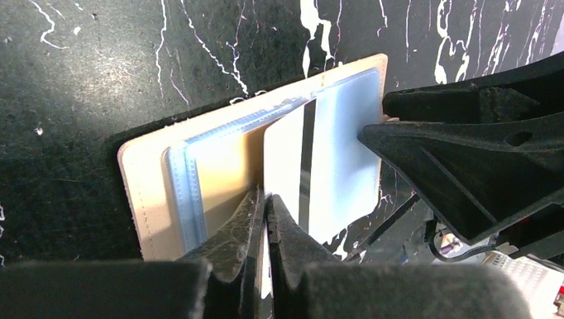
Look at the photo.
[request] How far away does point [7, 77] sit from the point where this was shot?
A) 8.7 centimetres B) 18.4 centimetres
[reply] A
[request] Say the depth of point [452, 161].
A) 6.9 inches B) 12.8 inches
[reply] A
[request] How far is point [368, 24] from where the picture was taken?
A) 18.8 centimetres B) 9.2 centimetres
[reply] A
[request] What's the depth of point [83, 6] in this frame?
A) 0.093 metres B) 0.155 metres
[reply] A
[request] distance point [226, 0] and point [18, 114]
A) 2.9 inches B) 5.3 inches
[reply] A
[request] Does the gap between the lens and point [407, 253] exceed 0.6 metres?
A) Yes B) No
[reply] B
